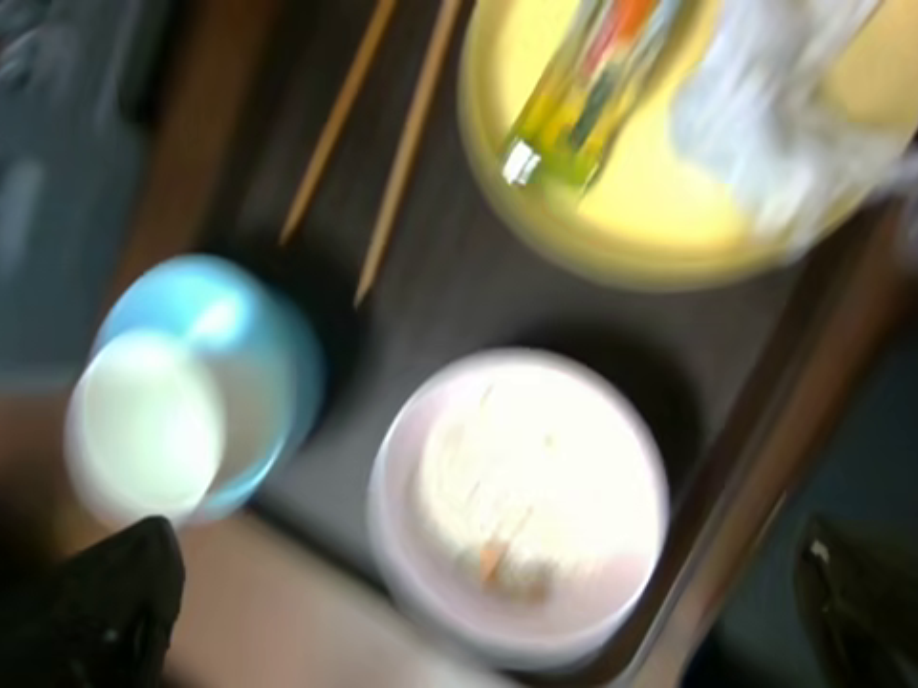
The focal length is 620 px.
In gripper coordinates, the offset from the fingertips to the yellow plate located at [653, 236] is 3.0 inches to the right, 0.0 inches up and 7.7 inches forward.
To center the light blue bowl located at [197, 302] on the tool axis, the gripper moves 5.8 inches to the left and 1.8 inches down.
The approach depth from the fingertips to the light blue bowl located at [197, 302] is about 9.2 inches.
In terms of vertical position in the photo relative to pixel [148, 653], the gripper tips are further up.
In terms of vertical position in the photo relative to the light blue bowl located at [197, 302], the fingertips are further down.
